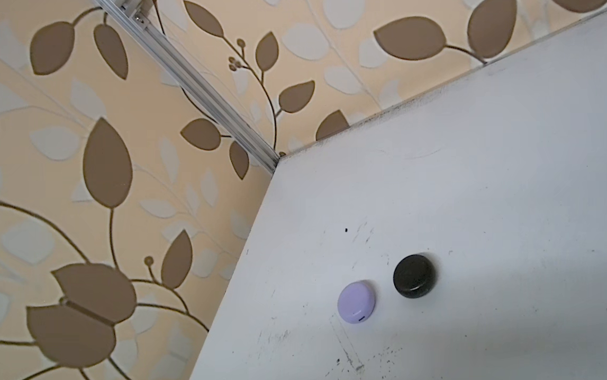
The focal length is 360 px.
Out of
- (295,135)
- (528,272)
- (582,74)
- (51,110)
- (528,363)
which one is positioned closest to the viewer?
(528,363)

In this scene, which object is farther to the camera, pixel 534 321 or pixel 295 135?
pixel 295 135

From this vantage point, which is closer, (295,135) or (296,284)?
(296,284)

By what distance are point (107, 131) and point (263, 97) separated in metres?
0.312

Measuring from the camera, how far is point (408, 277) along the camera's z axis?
39.6 cm

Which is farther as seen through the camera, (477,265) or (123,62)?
(123,62)

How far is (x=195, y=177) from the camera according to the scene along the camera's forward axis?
77.1 centimetres

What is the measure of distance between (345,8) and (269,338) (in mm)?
502

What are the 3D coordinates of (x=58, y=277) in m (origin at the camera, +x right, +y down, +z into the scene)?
(-0.379, 0.128, 0.553)

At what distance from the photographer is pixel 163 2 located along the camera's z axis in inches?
27.64

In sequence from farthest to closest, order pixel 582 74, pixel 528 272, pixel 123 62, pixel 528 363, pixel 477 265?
1. pixel 123 62
2. pixel 582 74
3. pixel 477 265
4. pixel 528 272
5. pixel 528 363

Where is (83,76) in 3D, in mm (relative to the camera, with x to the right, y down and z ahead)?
(-388, -186, 658)

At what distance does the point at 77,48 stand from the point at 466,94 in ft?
2.190

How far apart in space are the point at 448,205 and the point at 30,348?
0.610 meters

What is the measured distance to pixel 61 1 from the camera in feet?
2.174

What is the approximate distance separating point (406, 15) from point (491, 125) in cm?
22.1

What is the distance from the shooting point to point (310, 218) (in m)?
0.632

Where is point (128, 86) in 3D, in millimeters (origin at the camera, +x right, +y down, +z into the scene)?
(-336, -185, 715)

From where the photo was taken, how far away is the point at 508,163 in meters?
0.424

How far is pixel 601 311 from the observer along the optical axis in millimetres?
274

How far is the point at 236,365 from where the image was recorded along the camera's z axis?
52.7cm

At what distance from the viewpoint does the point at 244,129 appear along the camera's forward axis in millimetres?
868

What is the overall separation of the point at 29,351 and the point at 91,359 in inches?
3.31
